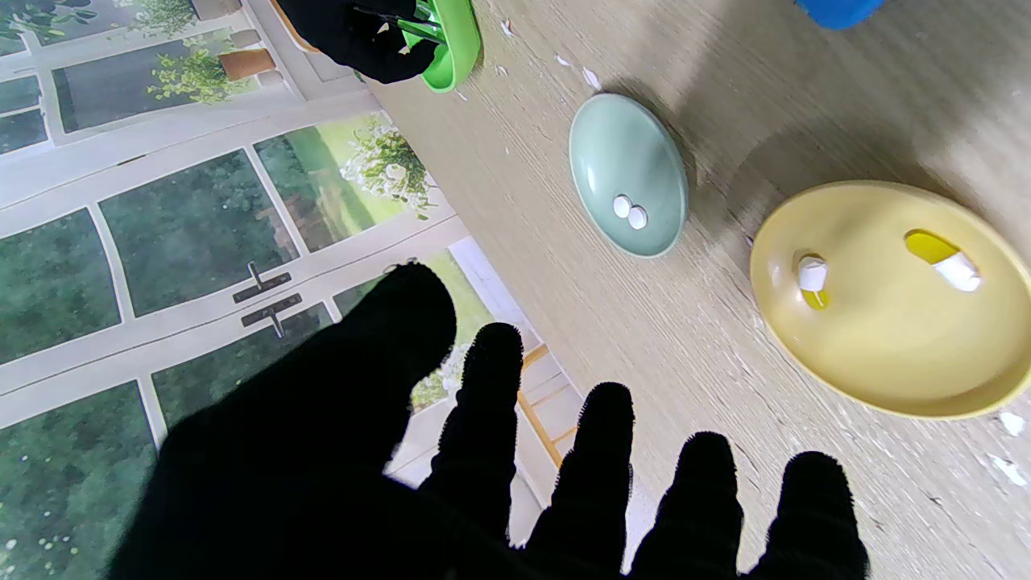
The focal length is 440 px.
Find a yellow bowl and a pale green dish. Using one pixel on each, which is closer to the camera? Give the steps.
Yellow bowl: at (914, 345), depth ≈ 16.3 cm
Pale green dish: at (624, 155), depth ≈ 24.1 cm
Comparison: 16.3 < 24.1
Closer to the camera: yellow bowl
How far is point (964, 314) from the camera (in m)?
0.146
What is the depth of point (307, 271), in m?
0.647
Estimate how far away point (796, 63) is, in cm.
15.5
